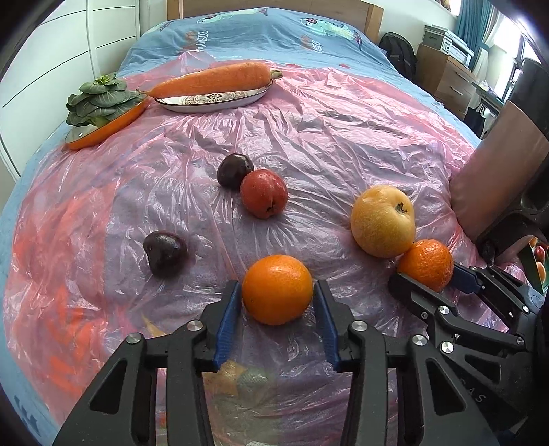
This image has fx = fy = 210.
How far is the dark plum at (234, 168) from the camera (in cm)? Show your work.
Real span ≈ 2.9 cm
Edges: (222, 186), (245, 155)
Span in pixels = √((245 − 222)² + (186 − 155)²) = 39 px
Distance from the camera = focal length × real span / span in pixels = 210 × 2.9 / 39 = 15.6 cm
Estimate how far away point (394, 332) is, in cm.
10.7
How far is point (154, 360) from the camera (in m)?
0.061
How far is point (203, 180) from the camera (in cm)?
15.7
